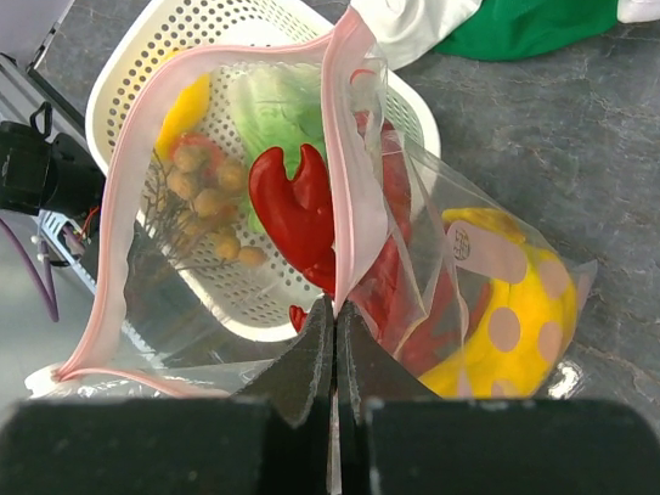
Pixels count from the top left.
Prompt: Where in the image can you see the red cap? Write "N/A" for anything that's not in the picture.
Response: N/A

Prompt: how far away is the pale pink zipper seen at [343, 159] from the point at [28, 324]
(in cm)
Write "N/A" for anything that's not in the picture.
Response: 62.8 cm

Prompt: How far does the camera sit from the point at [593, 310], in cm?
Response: 36.2 cm

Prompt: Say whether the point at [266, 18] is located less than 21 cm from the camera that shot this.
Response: no

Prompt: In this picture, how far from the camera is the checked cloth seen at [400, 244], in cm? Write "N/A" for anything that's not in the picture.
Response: N/A

